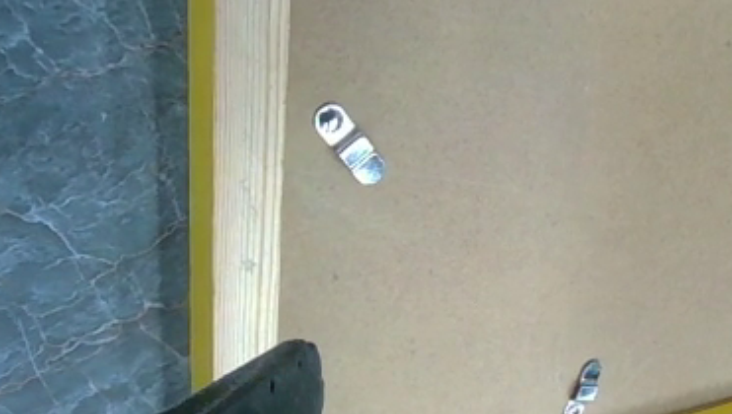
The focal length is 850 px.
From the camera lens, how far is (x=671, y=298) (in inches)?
10.98

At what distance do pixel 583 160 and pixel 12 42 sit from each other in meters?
0.142

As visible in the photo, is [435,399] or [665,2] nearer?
[665,2]

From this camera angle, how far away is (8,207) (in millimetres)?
197

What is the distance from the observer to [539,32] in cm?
22.1

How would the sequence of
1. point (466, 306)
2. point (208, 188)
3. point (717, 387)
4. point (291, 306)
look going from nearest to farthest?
point (208, 188) < point (291, 306) < point (466, 306) < point (717, 387)

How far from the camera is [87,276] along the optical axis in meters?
0.209

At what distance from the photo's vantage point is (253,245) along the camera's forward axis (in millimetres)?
210

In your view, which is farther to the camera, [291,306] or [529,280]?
[529,280]

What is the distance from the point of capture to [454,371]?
253 mm

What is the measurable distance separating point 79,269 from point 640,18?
15.5 centimetres

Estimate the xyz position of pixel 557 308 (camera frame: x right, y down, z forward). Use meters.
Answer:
(0.059, 0.032, 0.260)

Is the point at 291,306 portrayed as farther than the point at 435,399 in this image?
No

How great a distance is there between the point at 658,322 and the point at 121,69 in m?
0.185

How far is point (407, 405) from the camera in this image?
0.821 ft

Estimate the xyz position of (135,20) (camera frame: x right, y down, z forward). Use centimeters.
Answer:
(-4.6, -3.8, 19.3)

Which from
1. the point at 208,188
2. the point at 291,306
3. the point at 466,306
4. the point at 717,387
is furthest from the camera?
the point at 717,387

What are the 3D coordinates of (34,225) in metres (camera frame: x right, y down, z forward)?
(-0.068, 0.004, 0.201)

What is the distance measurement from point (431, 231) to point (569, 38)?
0.064m

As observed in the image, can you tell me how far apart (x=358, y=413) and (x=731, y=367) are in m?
0.154

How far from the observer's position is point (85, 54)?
0.630ft

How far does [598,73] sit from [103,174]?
0.128m

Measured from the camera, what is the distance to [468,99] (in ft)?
0.725
